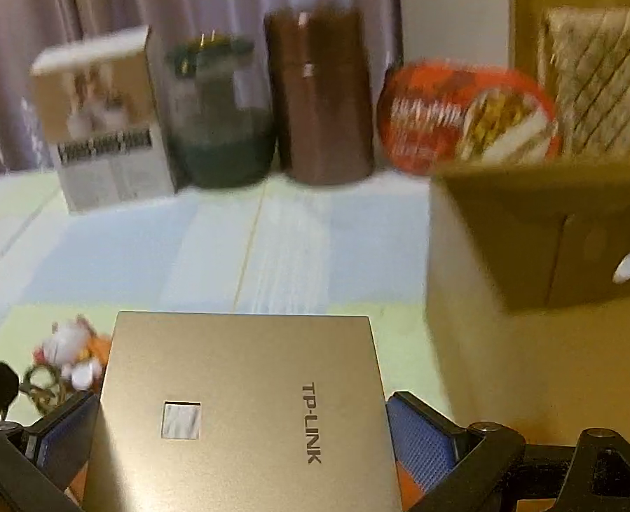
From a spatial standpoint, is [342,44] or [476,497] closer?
[476,497]

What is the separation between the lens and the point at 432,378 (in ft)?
1.142

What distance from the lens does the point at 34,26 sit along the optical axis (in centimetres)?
128.3

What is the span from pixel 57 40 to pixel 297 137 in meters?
1.167

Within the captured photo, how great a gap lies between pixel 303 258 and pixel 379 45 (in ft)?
3.577

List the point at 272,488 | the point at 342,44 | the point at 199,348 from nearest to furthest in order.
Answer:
the point at 272,488, the point at 199,348, the point at 342,44

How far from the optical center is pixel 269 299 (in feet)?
1.406

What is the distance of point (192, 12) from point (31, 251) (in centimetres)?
104.8

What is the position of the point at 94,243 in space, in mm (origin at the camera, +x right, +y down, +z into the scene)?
(-231, -14, 520)

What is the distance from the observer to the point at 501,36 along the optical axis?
2.058 ft

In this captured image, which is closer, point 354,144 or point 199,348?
point 199,348

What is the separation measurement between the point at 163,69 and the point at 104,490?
1.656ft

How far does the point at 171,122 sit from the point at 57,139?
130 millimetres

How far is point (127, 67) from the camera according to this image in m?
0.498

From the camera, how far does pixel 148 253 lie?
49.7cm

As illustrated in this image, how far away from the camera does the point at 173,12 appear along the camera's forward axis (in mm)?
1312

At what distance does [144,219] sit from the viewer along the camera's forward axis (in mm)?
550

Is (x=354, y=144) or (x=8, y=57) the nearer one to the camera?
(x=354, y=144)

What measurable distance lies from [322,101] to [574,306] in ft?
1.046

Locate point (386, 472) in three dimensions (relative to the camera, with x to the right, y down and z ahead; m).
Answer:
(0.019, 0.053, 0.123)

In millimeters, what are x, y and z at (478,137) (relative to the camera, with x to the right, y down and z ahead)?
(177, -126, 537)

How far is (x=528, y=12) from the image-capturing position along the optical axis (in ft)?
1.858

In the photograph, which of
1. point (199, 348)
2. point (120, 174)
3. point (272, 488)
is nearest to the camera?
point (272, 488)
